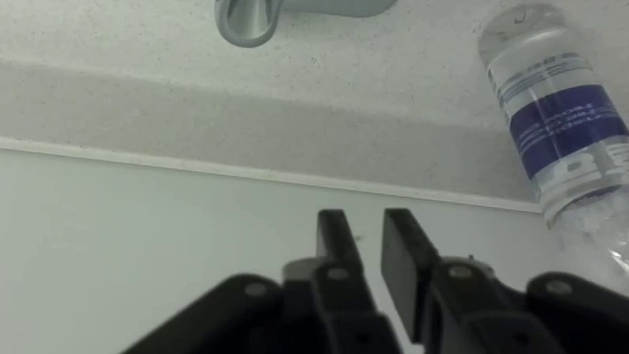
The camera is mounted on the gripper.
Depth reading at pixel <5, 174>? 447 mm
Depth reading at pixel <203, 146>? 511 mm
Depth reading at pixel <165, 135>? 507 mm
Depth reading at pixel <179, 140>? 507 mm
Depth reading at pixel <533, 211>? 586 mm
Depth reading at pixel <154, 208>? 470 mm
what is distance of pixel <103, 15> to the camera 491 mm
